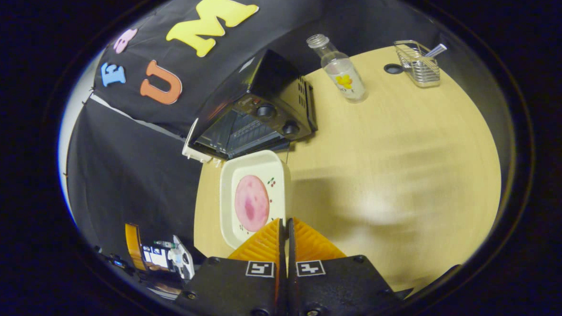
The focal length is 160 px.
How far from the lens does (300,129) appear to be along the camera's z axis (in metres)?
0.326

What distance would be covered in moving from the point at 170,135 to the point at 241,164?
1.020 m

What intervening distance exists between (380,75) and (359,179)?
32.3 centimetres

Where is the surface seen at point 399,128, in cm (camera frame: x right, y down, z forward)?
(22.9, -6.7, 22.9)

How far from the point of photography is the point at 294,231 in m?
0.115

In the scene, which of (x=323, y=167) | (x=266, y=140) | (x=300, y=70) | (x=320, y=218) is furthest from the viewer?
(x=300, y=70)

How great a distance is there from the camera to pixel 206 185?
726mm

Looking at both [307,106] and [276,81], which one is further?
[307,106]

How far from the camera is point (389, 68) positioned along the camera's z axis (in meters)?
0.270

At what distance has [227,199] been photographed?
22.6 cm

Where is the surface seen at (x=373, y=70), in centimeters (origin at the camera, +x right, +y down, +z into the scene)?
(26.2, -28.4, 30.8)

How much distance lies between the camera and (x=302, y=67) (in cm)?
51.0

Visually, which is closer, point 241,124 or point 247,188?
point 247,188

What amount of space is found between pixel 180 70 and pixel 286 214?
30.68 inches

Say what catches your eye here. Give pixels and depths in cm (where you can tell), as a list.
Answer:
- wire basket (418,61)
- cream rectangular tray (254,197): 19.4 cm
- clear glass bottle (340,70)

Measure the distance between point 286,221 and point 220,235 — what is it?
508 mm

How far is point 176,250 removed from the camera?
28.65 inches

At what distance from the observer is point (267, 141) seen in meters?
0.419
